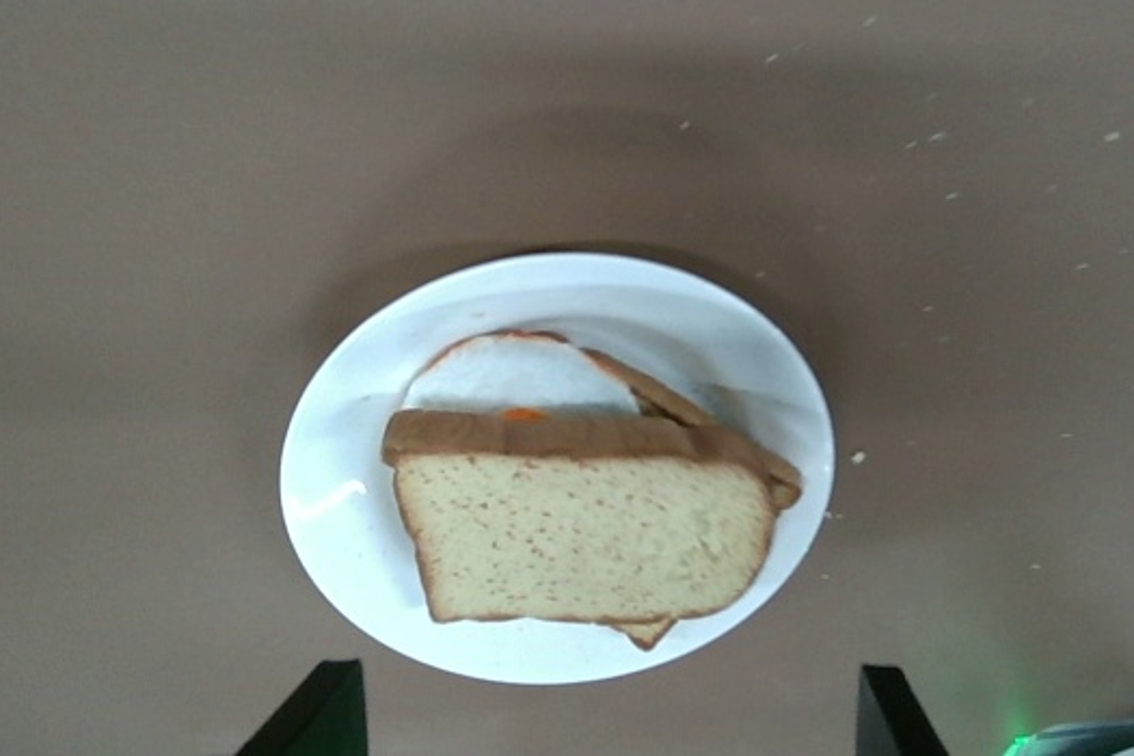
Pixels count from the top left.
The real width of the plate @ 662,318 is roughly 22 centimetres.
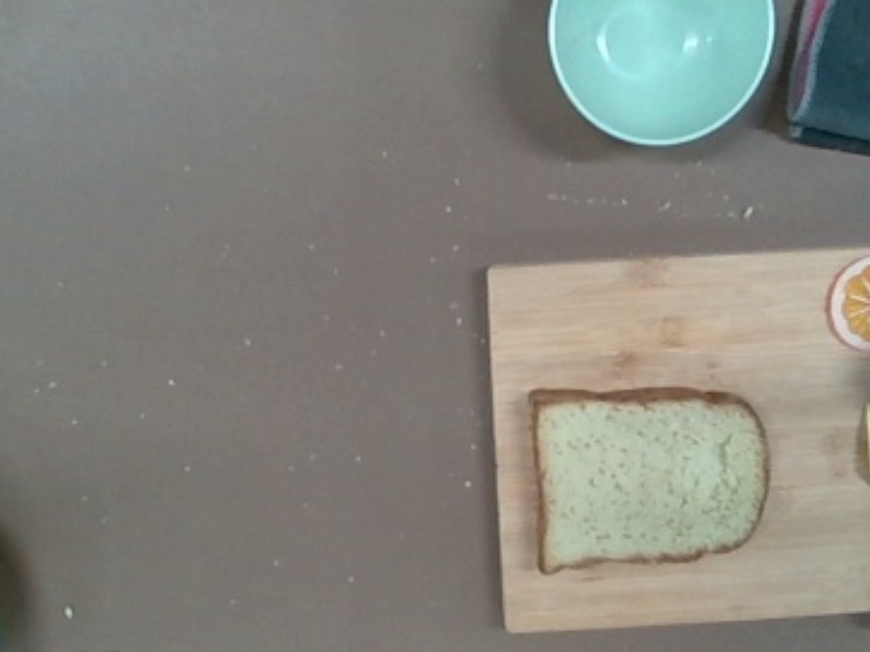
The real width of the slice @ 650,475 is roughly 14 centimetres.
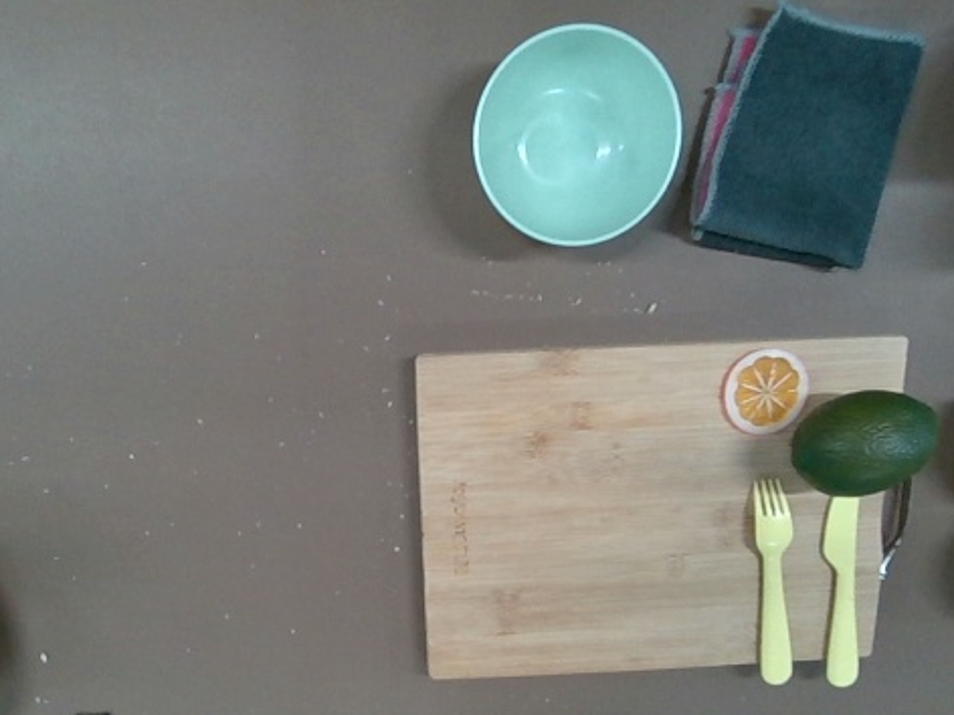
The real width of the green bowl @ 577,128 is roughly 12 centimetres.
